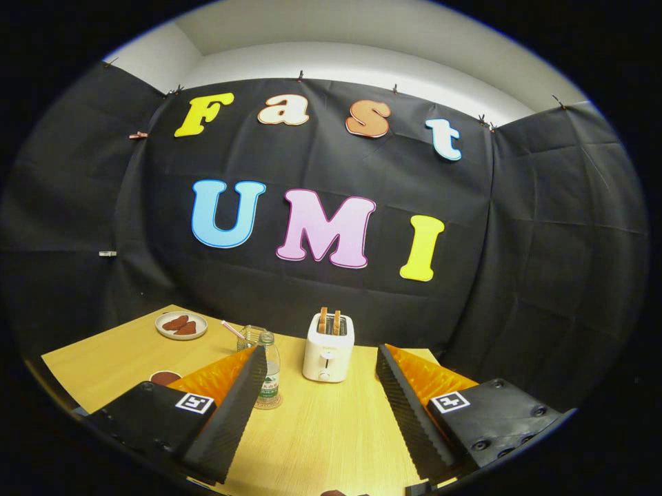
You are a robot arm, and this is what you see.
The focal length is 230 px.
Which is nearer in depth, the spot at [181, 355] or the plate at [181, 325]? spot at [181, 355]
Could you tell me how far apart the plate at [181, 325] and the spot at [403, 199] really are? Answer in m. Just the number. 0.984
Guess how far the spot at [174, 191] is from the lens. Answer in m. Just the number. 0.805
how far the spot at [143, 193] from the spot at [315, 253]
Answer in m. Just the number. 0.940
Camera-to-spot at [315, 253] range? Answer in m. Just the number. 0.813
